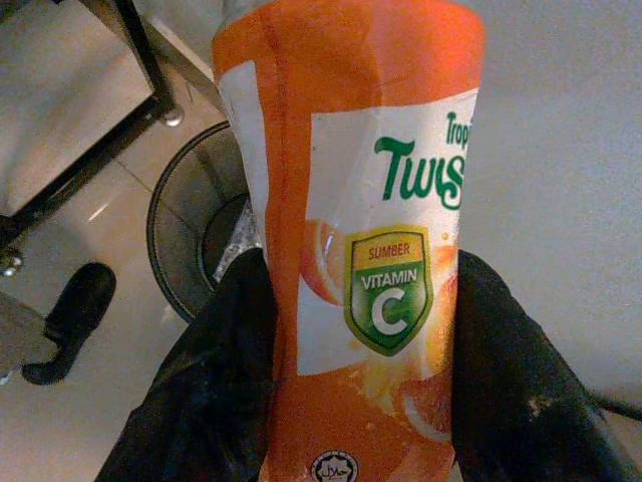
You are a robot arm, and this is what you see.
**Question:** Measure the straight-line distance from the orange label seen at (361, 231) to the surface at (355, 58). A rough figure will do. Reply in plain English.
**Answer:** Straight-line distance, the orange label seen at (361, 231) to the surface at (355, 58): 1 inch.

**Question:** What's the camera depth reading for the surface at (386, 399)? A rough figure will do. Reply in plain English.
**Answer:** In camera coordinates, the surface at (386, 399) has a depth of 3 inches.

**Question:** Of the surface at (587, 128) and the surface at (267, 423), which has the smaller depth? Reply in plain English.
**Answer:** In the depth comparison of the surface at (587, 128) and the surface at (267, 423), the closer one is the surface at (267, 423).

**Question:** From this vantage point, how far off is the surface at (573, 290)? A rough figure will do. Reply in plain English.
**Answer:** The surface at (573, 290) is at a depth of 14 inches.

